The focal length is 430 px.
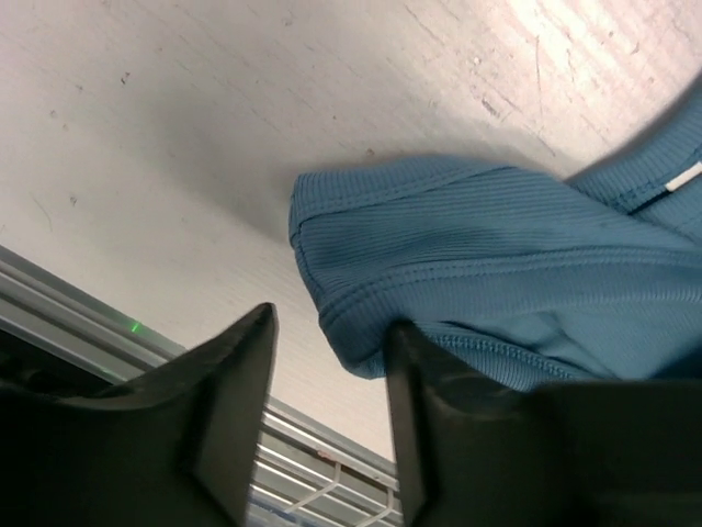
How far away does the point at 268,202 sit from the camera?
0.536ft

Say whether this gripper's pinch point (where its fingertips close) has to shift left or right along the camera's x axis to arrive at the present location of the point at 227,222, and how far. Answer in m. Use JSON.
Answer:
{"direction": "left", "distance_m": 0.040}

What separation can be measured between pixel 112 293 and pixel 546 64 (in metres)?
0.197

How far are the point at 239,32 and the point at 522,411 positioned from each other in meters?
0.133

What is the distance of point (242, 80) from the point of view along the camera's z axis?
0.138m

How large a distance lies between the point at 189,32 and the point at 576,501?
0.488ft

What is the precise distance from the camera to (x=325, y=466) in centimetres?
28.3

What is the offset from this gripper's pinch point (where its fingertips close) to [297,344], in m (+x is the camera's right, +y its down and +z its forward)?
(-0.016, 0.020, 0.058)

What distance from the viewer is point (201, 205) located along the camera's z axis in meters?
0.167

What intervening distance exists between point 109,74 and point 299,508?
0.297m

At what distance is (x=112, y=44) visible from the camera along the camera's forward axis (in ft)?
0.444

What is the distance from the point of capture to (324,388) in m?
0.225

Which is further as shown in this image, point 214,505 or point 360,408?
point 360,408

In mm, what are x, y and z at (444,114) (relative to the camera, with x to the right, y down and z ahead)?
(33, -49, 138)

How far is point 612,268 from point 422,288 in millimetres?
66

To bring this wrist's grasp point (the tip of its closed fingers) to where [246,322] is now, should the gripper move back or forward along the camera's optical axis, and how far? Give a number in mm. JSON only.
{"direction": "back", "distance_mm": 24}

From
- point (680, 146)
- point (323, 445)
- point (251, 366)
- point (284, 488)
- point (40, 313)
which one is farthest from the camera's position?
point (284, 488)

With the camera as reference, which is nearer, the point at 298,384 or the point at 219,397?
the point at 219,397

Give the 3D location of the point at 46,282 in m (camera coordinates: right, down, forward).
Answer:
(-0.139, 0.007, 0.200)

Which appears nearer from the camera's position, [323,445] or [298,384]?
[298,384]

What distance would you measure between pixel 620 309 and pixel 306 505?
0.251m

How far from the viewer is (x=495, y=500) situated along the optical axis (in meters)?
0.047

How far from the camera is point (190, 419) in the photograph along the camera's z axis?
7.2cm

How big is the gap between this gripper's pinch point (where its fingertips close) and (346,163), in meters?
0.054

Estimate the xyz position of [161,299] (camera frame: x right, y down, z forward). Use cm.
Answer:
(-8.4, 1.5, 19.9)

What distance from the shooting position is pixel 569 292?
0.478 feet

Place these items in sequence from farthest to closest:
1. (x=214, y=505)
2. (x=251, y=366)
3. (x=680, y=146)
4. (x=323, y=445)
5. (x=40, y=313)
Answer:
(x=323, y=445), (x=40, y=313), (x=680, y=146), (x=251, y=366), (x=214, y=505)
